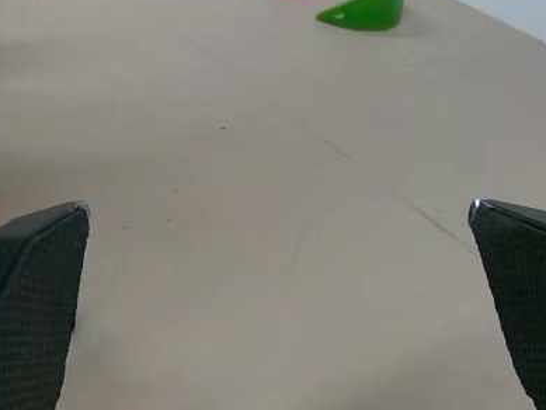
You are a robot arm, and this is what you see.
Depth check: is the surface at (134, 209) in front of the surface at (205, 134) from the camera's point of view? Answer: yes
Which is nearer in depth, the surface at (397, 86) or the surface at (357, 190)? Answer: surface at (357, 190)
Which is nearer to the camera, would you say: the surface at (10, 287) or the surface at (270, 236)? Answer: surface at (10, 287)
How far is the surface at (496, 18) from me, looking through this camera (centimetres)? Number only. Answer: 67.2
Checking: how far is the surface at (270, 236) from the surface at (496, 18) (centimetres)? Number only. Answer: 51.4
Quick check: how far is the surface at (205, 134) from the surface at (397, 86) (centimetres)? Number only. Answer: 19.3
